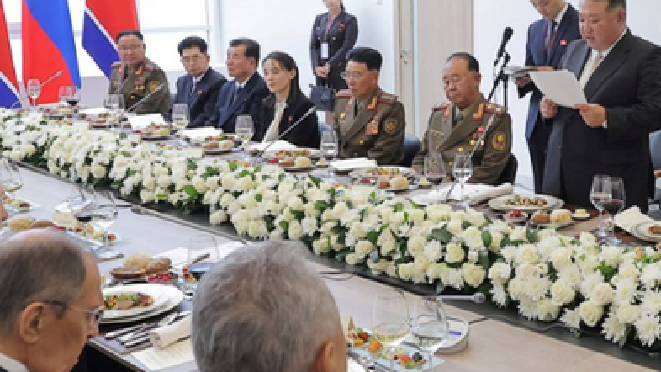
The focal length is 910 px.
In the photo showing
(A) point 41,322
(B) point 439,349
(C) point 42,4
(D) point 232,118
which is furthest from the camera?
(C) point 42,4

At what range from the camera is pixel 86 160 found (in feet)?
14.8

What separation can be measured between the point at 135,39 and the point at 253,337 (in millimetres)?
6334

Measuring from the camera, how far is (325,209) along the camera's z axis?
10.3ft

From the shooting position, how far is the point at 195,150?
4.97 m

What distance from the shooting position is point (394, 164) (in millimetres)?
5256

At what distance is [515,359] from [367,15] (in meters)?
7.24

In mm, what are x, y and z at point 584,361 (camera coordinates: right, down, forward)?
(608, 416, 2168)

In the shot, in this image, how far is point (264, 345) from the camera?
1255 mm

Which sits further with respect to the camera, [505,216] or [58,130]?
[58,130]

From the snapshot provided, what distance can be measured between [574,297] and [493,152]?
2134 mm

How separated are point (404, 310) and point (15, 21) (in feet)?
29.0

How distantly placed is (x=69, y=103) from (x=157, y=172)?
107 inches

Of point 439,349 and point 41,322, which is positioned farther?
point 439,349

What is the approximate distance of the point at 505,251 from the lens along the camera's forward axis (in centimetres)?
256

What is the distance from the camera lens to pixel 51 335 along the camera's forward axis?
5.80ft

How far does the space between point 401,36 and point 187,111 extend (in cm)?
349

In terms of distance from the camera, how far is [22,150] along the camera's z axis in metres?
5.13

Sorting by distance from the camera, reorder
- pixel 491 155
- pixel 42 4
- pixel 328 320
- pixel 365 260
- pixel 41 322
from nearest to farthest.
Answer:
pixel 328 320
pixel 41 322
pixel 365 260
pixel 491 155
pixel 42 4

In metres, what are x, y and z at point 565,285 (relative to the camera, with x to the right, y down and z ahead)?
(0.61, 0.26, 2.35)

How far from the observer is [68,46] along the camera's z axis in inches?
323

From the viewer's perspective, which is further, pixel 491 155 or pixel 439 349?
pixel 491 155

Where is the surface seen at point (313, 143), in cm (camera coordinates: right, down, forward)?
(-10, -28, 596)
